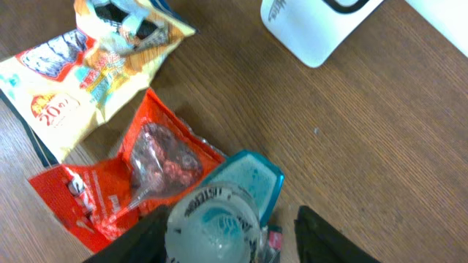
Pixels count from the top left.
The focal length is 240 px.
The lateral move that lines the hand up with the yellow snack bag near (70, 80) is 15.8 centimeters left.
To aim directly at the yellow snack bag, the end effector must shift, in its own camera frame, up.
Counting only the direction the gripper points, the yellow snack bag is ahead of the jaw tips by 15.6 centimeters.
